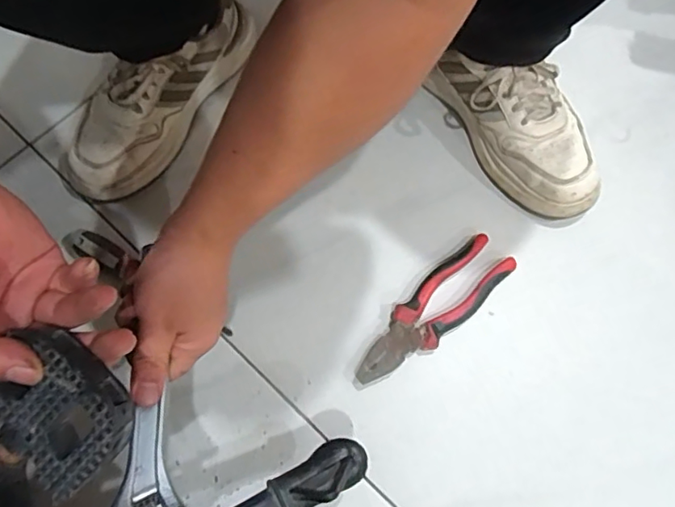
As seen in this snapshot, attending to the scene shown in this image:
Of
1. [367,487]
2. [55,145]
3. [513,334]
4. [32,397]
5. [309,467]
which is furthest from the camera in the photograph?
[55,145]

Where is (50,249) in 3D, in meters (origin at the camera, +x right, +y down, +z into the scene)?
(-0.171, -0.003, 0.324)

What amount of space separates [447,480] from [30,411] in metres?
0.355

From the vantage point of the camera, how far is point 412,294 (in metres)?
0.553

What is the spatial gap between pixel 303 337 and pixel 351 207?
15.2 centimetres

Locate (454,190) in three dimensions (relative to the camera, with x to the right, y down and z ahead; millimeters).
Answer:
(128, -69, 592)

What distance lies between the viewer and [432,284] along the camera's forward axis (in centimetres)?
53.7

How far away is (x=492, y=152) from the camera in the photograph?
1.883 feet

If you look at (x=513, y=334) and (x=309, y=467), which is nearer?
(x=309, y=467)

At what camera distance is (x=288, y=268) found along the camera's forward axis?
0.564 metres

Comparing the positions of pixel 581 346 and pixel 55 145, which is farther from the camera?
pixel 55 145

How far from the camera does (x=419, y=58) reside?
290 mm

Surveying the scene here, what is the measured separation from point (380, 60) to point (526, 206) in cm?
33.4

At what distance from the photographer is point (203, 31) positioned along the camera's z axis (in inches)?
22.59

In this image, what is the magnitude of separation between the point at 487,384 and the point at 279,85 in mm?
351

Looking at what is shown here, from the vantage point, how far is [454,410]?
1.681 feet

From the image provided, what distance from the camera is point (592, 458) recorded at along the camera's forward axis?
0.496m

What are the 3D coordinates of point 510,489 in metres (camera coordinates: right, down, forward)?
(0.155, 0.211, 0.486)

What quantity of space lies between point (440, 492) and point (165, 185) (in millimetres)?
421

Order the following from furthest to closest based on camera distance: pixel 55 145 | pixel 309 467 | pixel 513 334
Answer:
pixel 55 145, pixel 513 334, pixel 309 467

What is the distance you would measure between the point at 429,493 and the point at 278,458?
13.9 cm

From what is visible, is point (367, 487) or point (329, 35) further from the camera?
point (367, 487)

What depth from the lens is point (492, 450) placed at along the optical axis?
1.638 ft
